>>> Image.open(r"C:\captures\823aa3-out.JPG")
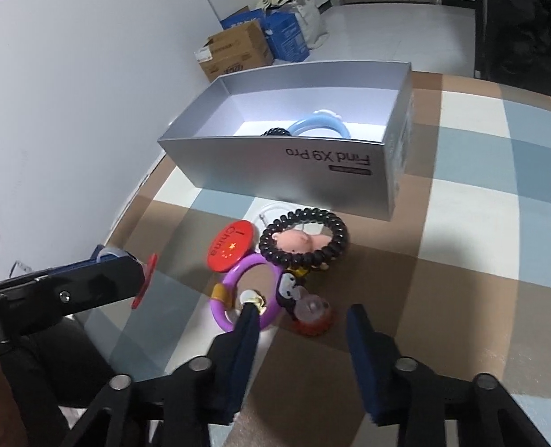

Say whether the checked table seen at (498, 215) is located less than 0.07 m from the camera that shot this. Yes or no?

No

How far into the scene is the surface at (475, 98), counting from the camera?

0.190 m

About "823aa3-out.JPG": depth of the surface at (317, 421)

0.112 m

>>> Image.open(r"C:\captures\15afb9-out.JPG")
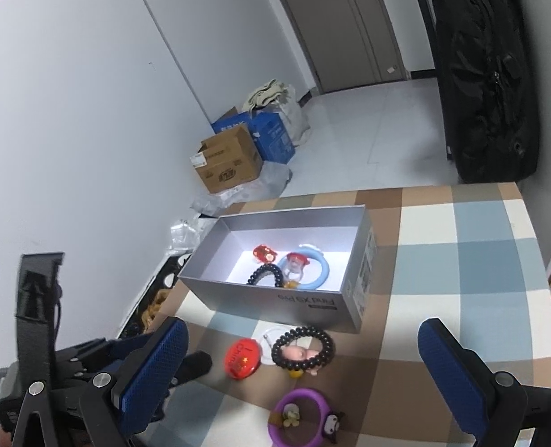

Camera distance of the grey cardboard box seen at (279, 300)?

0.218 m

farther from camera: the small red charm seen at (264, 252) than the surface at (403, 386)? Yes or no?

Yes

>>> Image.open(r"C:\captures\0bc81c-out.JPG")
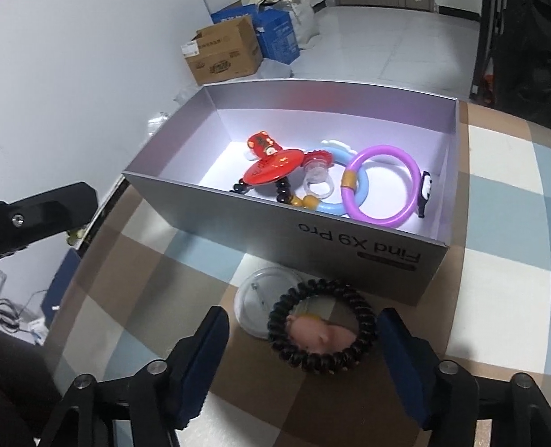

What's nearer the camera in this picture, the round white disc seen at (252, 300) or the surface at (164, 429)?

The surface at (164, 429)

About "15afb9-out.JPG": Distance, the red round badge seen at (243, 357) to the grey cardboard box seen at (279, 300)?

0.070 m

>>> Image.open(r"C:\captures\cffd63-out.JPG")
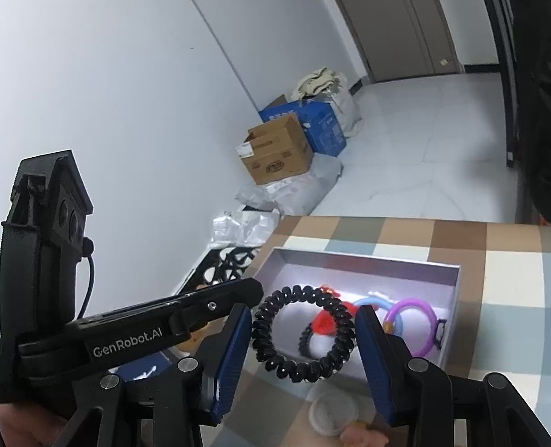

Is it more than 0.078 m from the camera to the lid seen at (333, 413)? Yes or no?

Yes

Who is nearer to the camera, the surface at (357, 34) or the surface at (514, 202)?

The surface at (514, 202)

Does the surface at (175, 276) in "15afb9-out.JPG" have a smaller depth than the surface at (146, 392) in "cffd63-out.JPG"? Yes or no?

No

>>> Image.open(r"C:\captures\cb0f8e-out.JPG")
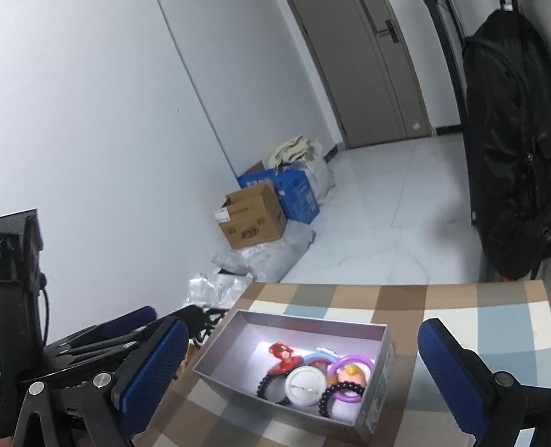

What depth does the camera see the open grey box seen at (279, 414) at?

0.200 m

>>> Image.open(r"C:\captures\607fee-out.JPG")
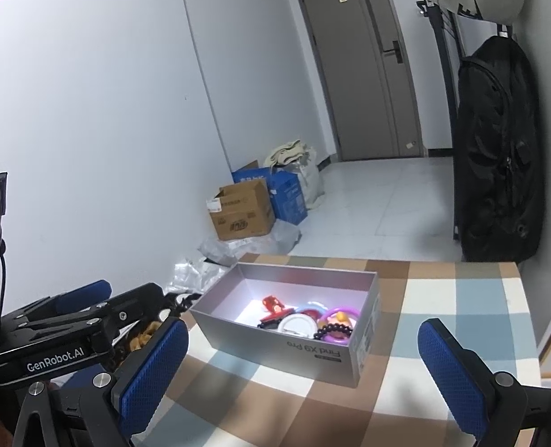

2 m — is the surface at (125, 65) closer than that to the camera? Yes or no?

Yes

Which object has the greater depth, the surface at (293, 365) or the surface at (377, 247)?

The surface at (377, 247)

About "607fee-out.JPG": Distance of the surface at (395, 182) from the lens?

1.781 m

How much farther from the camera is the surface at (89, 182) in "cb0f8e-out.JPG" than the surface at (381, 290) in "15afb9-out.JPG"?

0.623 m

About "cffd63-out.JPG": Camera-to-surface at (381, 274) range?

0.220 m

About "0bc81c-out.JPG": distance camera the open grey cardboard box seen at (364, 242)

0.095 m

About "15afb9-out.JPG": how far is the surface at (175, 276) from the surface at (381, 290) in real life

0.990 m

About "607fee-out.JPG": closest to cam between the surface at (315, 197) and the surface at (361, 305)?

The surface at (361, 305)

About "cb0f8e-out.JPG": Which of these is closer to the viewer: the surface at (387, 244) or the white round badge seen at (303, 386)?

The white round badge seen at (303, 386)

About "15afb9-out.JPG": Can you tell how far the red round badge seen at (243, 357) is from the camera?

0.232 m

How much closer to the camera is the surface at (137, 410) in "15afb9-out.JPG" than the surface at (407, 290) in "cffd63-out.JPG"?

0.152 m

